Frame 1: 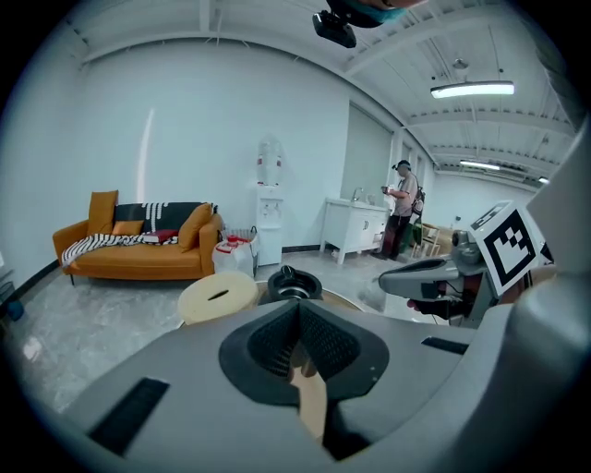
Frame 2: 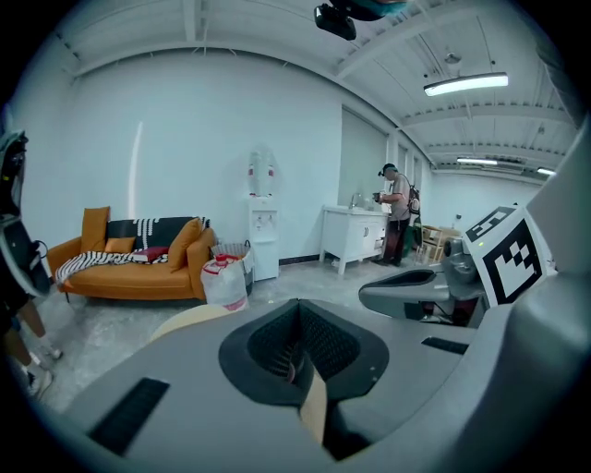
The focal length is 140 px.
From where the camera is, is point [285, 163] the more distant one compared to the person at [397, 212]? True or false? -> False.
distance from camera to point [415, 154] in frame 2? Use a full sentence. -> Relative to the camera, point [415, 154] in frame 2 sits at a depth of 2.96 meters.
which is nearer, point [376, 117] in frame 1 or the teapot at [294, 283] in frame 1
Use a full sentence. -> Of the two, point [376, 117] in frame 1 and the teapot at [294, 283] in frame 1, the one nearest the camera is the teapot at [294, 283] in frame 1.
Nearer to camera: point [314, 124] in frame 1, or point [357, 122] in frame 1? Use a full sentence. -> Out of point [314, 124] in frame 1 and point [357, 122] in frame 1, closest to the camera is point [314, 124] in frame 1.
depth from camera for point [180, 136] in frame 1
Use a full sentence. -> The image puts point [180, 136] in frame 1 at a depth of 1.02 meters.
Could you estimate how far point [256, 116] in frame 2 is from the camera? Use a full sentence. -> From where the picture was taken, point [256, 116] in frame 2 is about 1.27 meters away.
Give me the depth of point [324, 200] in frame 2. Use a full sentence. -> From the lens, point [324, 200] in frame 2 is about 1.90 meters away.
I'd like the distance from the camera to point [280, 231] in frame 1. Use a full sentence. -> The range from the camera to point [280, 231] in frame 1 is 1.49 meters.
